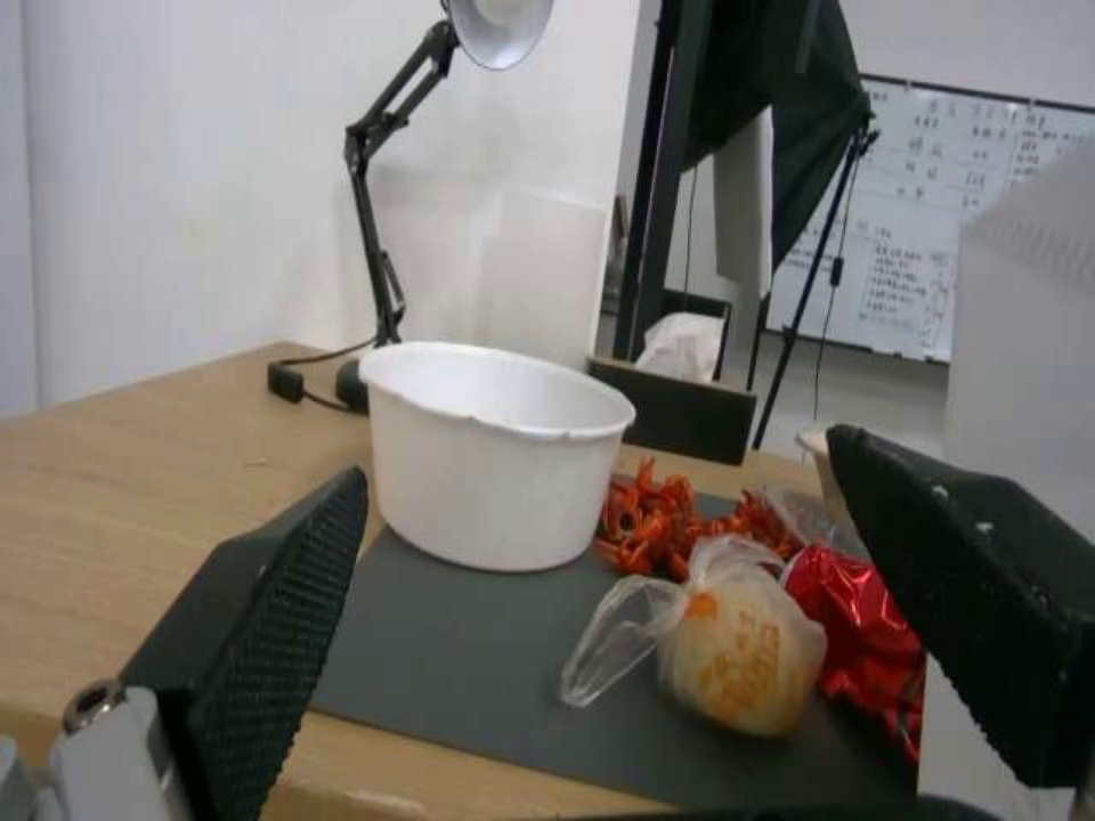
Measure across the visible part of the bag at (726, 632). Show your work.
True span ≈ 12.3 cm
Opposite edges: (596, 612), (824, 648)
Apparent span = sqrt((824 - 596)^2 + (648 - 612)^2) = 231 px
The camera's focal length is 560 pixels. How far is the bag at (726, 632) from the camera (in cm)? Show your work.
Distance = focal length * true span / apparent span = 560 * 12.3 / 231 = 29.8 cm
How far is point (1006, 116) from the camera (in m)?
2.30
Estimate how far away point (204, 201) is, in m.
0.84
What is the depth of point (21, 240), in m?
0.82
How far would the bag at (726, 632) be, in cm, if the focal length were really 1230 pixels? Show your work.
Distance = focal length * true span / apparent span = 1230 * 12.3 / 231 = 65.5 cm
